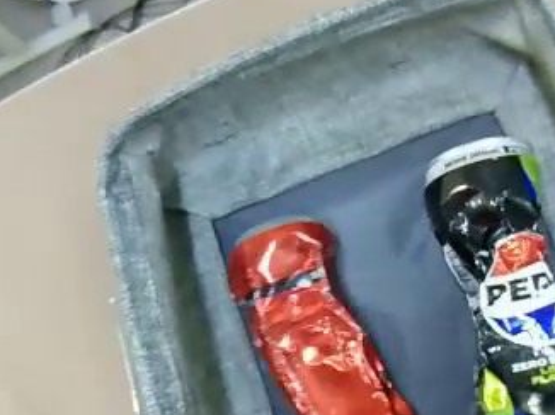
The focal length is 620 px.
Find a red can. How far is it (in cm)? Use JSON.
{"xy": [327, 380], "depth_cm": 26.3}
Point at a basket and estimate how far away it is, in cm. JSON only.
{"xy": [137, 380], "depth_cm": 25.2}
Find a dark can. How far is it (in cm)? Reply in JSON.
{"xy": [521, 322], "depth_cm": 23.4}
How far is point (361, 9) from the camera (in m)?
0.245
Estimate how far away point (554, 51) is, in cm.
22.8
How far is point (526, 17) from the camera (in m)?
0.239
